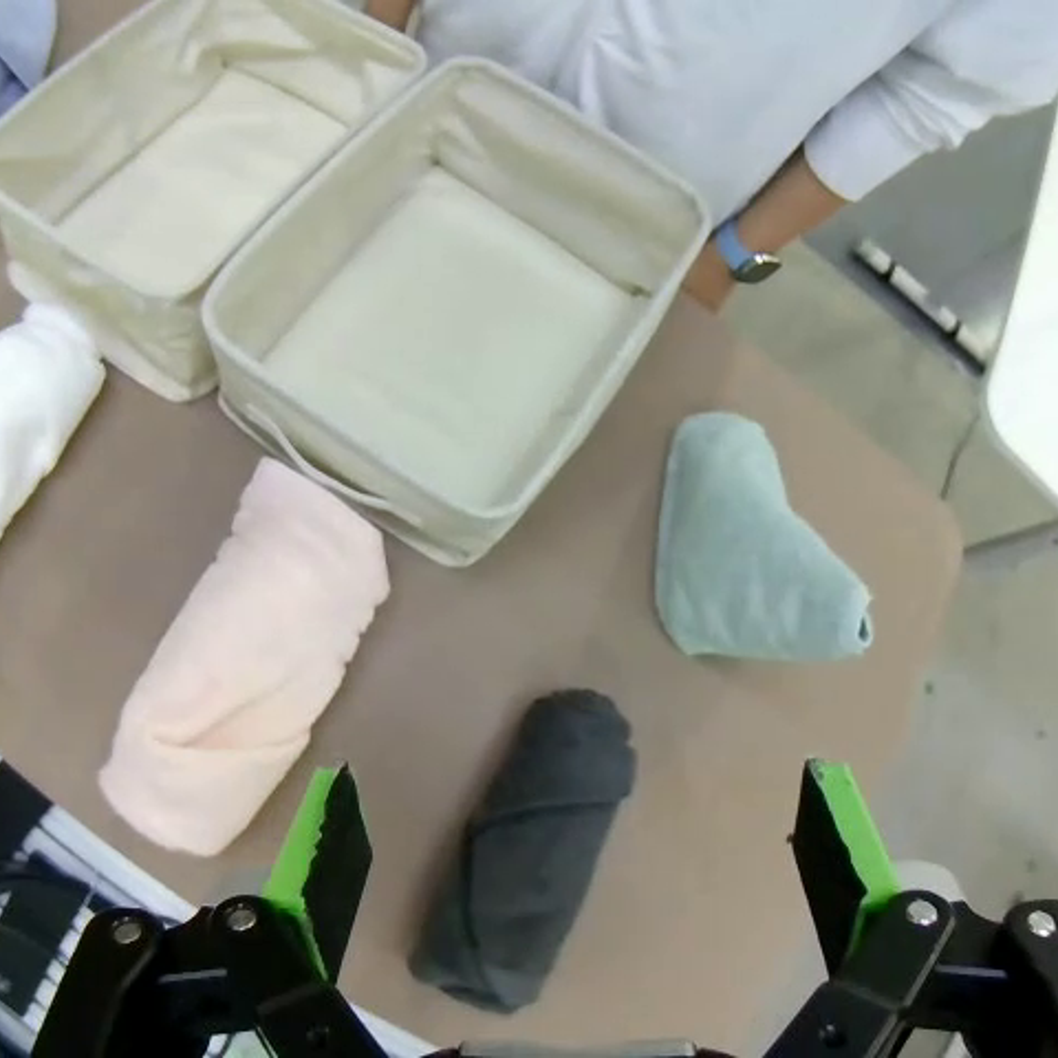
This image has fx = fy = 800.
gripper opening for the dark grey towel at pixel (508, 902) (millimetres) = 82
straight-line distance the dark grey towel at pixel (508, 902) to the pink towel at pixel (247, 666) (millimetres) = 204
depth at the sage-green towel at pixel (752, 585) (millimetres) = 475
